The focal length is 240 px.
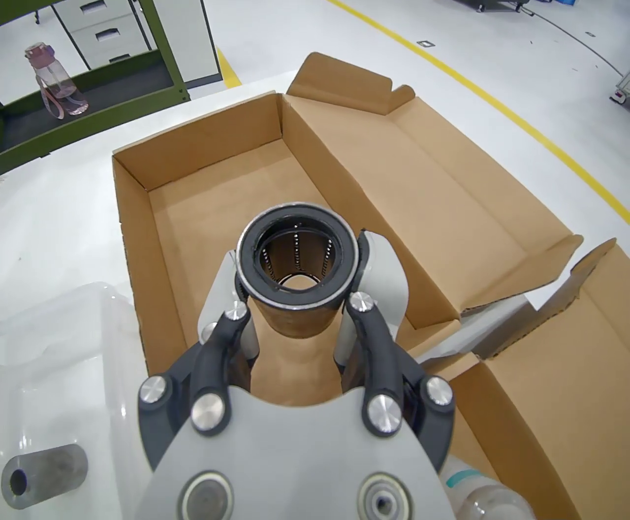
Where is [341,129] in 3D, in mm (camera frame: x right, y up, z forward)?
(45, 145, 280)

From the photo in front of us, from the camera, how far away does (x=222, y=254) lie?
26.8 cm

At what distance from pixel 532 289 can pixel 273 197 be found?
26.2cm

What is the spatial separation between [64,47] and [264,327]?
336.9cm

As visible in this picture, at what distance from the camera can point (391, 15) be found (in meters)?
2.02

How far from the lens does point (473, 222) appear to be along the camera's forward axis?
0.26m

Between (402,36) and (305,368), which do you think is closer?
(305,368)

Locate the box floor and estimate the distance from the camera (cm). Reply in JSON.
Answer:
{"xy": [197, 207], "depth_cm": 29.8}

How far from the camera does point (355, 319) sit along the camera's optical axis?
8.4 centimetres

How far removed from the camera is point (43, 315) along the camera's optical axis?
0.511ft

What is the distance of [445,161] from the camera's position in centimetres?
33.8

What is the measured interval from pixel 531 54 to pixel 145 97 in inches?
112.38

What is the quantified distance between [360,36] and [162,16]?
4.718 feet

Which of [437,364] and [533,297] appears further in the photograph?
[533,297]

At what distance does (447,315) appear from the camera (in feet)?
0.56

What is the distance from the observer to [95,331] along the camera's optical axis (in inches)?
7.90

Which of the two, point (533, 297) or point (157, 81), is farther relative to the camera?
point (157, 81)

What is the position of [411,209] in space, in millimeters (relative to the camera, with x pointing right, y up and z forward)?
(102, 39, 219)

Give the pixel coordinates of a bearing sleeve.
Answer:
(299, 295)
